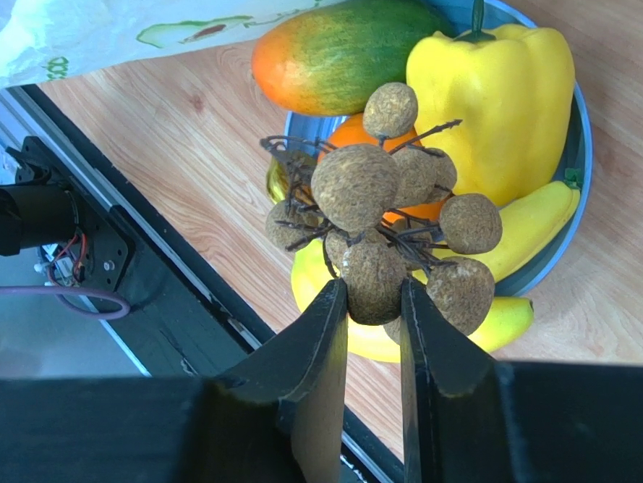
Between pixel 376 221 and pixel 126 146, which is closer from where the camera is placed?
pixel 376 221

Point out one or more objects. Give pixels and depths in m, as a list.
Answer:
- blue plate (578,139): 0.228 m
- red-green mango (349,52): 0.249 m
- yellow fruit (490,95): 0.196 m

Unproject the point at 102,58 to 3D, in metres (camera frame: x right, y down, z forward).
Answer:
(-0.099, -0.083, 0.221)

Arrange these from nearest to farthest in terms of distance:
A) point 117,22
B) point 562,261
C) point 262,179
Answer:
point 117,22 < point 562,261 < point 262,179

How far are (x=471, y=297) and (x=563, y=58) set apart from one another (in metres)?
0.13

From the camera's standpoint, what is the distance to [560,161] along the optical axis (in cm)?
23.8

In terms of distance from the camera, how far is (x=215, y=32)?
0.770 ft

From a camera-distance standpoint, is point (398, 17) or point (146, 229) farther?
point (146, 229)

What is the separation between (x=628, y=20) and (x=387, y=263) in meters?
0.21

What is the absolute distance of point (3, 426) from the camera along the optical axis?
0.04 m

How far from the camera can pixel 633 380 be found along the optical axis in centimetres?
3.1

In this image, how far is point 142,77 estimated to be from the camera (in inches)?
17.57

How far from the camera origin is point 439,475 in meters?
0.06

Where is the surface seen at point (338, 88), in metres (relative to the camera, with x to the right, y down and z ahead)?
(0.010, -0.086, 0.262)

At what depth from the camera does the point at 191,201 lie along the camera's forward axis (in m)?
0.44

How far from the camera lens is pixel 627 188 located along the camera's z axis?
24.1cm

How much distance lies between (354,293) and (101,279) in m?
0.45

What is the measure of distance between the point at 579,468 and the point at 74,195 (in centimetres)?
55.9
